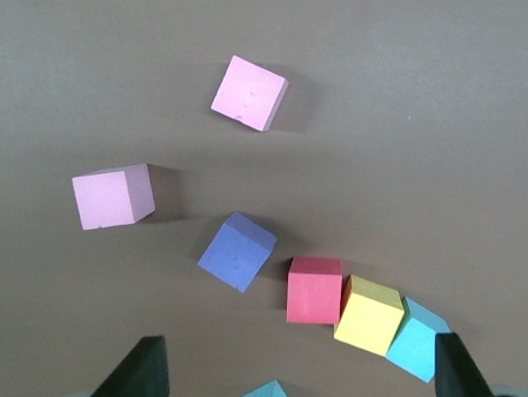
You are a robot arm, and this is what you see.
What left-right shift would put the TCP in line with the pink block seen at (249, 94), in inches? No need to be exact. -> left 3 inches
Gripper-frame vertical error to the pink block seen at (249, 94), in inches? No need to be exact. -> up 4 inches
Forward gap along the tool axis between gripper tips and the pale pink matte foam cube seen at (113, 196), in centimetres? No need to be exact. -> 33 centimetres
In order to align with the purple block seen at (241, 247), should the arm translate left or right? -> left
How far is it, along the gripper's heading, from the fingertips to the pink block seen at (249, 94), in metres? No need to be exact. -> 0.33 metres
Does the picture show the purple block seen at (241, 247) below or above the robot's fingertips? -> above
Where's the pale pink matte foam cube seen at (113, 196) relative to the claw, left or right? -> left
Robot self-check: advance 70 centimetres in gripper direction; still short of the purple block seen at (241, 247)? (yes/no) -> no
